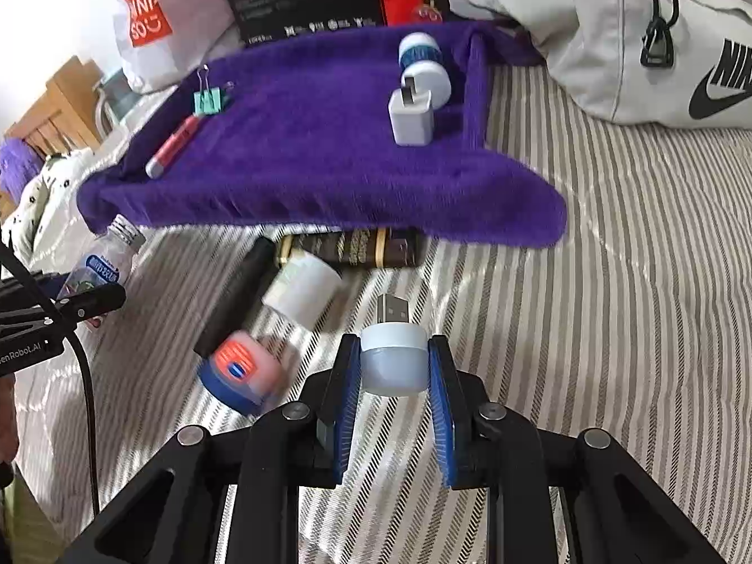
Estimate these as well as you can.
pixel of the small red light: not in view
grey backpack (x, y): (641, 14)
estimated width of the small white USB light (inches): 0.9
